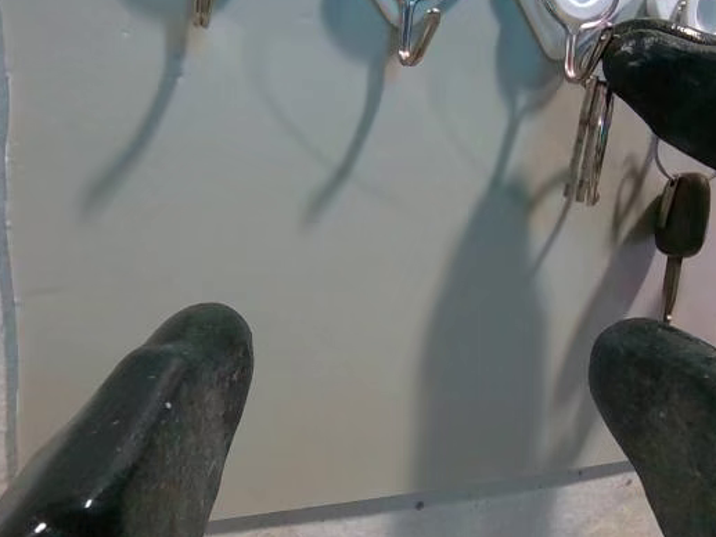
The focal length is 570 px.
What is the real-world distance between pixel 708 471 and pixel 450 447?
0.569ft

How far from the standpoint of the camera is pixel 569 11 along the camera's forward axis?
7.93 inches

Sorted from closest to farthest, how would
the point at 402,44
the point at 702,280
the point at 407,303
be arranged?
the point at 402,44 → the point at 407,303 → the point at 702,280

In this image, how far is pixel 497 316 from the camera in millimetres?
226

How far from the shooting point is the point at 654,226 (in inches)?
9.57

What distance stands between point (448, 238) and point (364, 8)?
0.084 meters

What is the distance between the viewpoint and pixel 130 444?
6.1cm

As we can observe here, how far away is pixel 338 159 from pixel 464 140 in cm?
4.8

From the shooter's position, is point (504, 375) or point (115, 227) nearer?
point (115, 227)

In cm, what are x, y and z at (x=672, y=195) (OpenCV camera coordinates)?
(12.9, -3.0, 22.7)

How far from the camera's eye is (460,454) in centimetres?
23.6

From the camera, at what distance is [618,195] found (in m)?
0.234

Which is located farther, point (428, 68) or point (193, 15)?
point (428, 68)

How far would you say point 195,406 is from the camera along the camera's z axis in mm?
74

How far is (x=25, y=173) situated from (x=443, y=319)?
14.6cm

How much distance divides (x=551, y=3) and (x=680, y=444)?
0.572 ft

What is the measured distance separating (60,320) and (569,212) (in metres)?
0.189

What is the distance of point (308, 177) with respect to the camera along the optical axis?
0.623 ft

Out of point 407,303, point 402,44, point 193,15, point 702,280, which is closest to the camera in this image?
point 193,15

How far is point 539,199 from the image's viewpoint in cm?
22.1

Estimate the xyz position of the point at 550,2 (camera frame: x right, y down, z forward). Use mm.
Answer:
(68, -95, 200)

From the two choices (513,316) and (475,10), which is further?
(513,316)

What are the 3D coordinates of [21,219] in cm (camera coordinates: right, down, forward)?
(-9.7, -1.4, 16.6)
